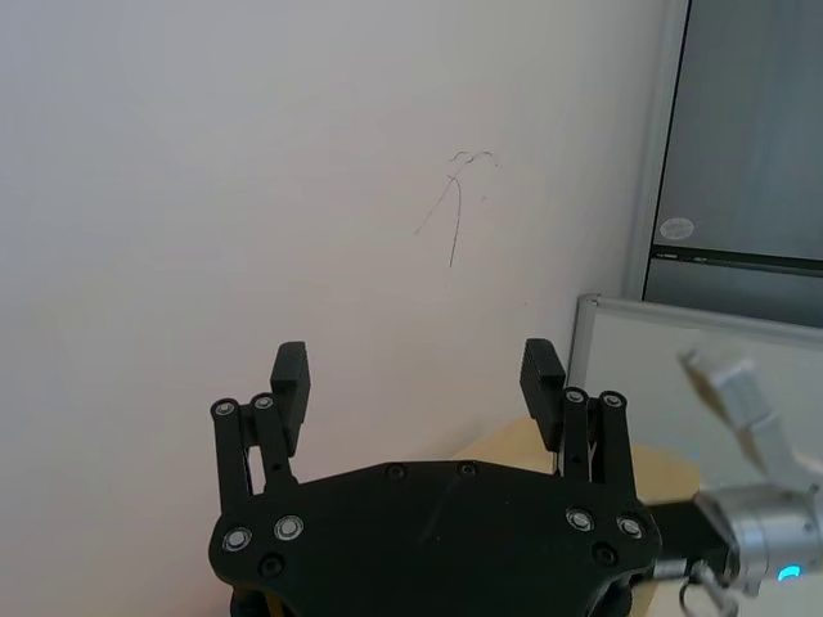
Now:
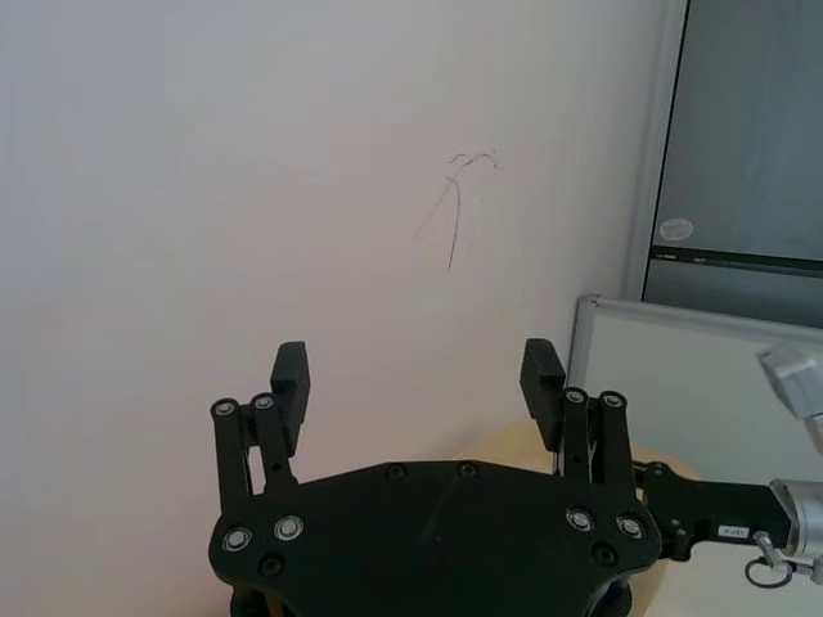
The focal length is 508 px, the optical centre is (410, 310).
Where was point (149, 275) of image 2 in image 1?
[150, 272]
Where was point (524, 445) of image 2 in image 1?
[524, 444]
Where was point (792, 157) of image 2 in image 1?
[793, 156]
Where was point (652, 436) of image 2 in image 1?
[654, 436]
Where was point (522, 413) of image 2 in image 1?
[522, 412]
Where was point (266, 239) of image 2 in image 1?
[267, 237]
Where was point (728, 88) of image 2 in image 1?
[729, 87]
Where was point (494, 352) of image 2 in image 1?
[495, 351]
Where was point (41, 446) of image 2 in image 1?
[42, 443]
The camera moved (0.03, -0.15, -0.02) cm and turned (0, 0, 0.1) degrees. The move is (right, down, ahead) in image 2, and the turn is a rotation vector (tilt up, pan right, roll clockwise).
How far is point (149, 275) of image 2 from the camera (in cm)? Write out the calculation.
Same point in image 1: (150, 272)
Lens distortion: small
Corrected for the turn = (150, 272) rotated by (0, 0, -0.1) degrees = (150, 272)
Shift in y = 272 - 275 = -3 px, too small to triangulate
Depth by eye ≈ 35.3 cm
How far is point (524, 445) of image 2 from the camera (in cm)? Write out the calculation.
Same point in image 1: (524, 444)
Lens distortion: small
Corrected for the turn = (524, 444) rotated by (0, 0, -0.1) degrees = (524, 444)
Shift in y = 444 - 445 = -1 px, too small to triangulate
Depth by eye ≈ 77.7 cm
